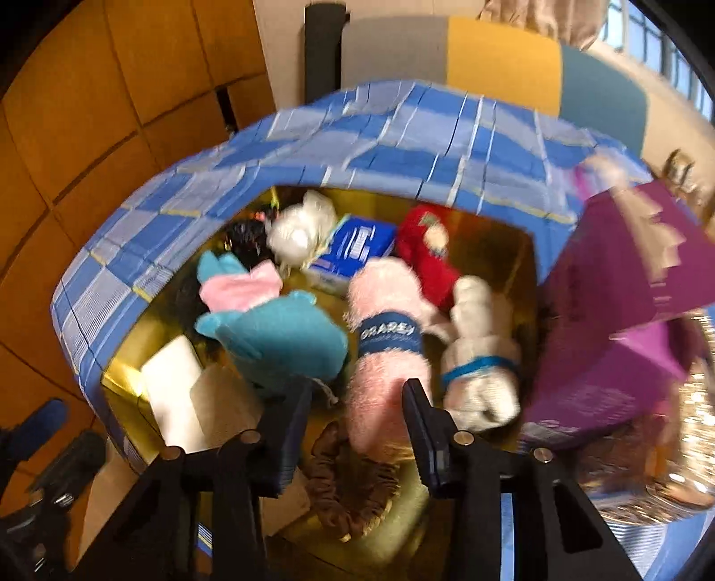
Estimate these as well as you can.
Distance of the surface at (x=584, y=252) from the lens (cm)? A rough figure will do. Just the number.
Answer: 10
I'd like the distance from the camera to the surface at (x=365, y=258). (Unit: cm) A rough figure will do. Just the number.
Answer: 21
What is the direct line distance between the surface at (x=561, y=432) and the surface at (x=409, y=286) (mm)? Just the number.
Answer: 135
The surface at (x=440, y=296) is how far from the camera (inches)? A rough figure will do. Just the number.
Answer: 7
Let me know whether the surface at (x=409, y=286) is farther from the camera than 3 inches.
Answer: yes
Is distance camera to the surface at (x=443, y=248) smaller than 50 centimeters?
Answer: yes
